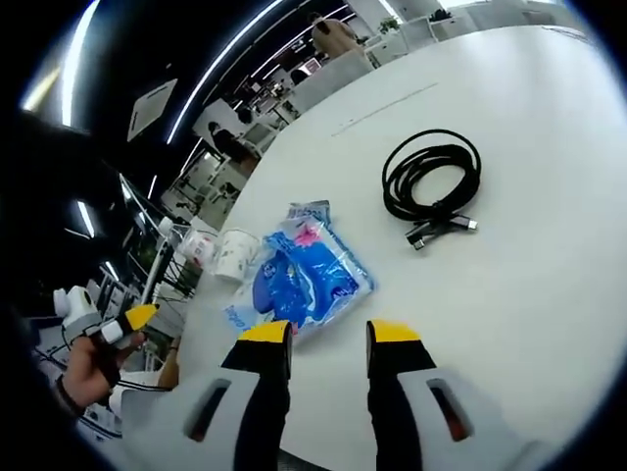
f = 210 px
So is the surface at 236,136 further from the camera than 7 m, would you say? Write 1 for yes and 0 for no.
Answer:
0
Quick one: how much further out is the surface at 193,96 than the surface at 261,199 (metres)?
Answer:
2.713 m.
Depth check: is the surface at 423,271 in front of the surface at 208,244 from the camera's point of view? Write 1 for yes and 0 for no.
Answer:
1
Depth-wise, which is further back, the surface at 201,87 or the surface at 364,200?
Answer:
The surface at 201,87.
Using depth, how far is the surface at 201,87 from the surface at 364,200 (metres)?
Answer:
5.249 m.
